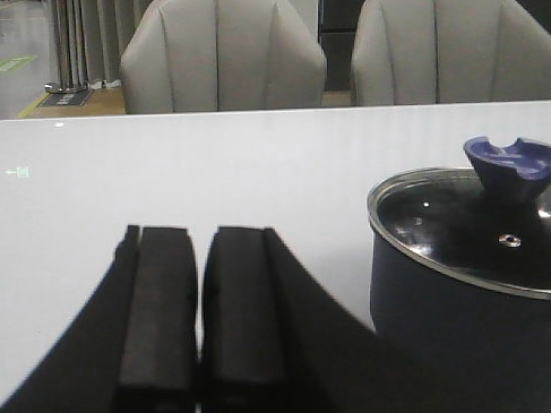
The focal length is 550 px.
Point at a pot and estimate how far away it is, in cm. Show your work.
Location: (470, 278)
Endpoints: (467, 142), (467, 383)
Apparent size = 383 - 142 = 241 px
True size ≈ 14.5 cm
Depth = focal length · true size / apparent size = 550 · 14.5 / 241 = 33.1 cm
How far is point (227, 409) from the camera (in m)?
0.07
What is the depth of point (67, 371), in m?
0.07
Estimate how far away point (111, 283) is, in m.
0.09
